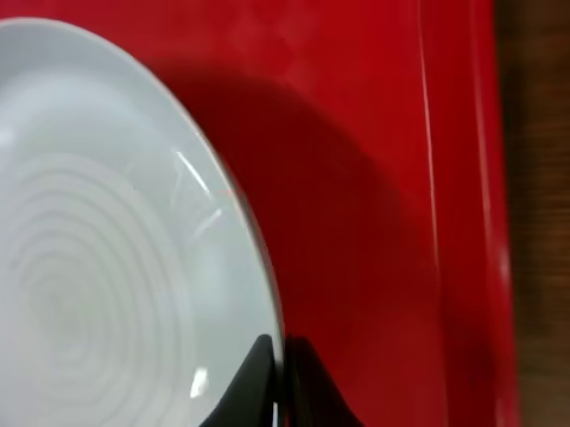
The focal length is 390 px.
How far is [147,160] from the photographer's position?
0.403 ft

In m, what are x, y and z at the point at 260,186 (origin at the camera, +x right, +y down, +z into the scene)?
(-0.009, -0.010, 0.138)

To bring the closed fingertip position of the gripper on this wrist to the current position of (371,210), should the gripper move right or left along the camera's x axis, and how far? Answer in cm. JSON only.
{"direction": "right", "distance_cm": 3.0}

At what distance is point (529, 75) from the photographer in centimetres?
11.8

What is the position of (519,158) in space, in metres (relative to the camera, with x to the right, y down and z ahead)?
(0.073, -0.017, 0.119)

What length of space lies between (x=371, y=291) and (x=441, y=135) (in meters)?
0.06

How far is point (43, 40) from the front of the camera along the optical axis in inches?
4.81

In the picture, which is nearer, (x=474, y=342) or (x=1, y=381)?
(x=474, y=342)

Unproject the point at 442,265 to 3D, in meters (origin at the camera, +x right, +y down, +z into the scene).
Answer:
(0.051, 0.017, 0.124)

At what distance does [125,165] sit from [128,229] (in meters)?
0.02

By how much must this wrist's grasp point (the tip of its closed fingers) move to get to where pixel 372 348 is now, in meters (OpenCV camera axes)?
(0.030, 0.011, 0.035)

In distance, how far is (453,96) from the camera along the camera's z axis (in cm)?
11.9

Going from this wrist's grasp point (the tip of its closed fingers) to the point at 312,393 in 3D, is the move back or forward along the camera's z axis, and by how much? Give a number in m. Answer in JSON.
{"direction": "back", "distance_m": 0.032}

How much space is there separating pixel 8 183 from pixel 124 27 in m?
0.07

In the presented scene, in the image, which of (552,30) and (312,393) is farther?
(552,30)

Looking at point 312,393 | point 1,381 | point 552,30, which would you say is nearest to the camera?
point 312,393

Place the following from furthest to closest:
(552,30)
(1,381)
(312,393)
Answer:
1. (1,381)
2. (552,30)
3. (312,393)

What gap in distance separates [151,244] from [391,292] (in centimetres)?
8.1

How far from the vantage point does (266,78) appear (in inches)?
5.38

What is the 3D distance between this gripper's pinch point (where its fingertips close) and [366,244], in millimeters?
51

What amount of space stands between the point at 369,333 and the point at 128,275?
0.08 meters

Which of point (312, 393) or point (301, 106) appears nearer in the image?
point (312, 393)

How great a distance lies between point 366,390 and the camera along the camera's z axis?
13.0 cm

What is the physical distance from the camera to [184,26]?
14.4 cm

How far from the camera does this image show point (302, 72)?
0.13m

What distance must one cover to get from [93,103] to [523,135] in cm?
13.8

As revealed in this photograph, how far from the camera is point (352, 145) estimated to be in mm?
130
